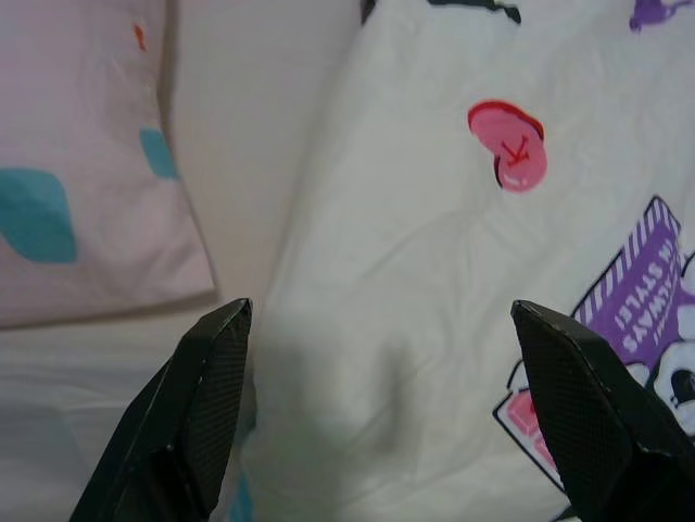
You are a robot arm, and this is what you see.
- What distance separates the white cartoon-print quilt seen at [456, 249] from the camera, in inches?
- 10.8 in
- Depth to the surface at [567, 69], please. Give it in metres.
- 0.360 m
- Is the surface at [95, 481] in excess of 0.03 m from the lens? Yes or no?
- yes
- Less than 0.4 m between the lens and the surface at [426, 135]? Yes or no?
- yes
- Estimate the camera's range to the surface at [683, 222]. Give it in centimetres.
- 30.9 cm
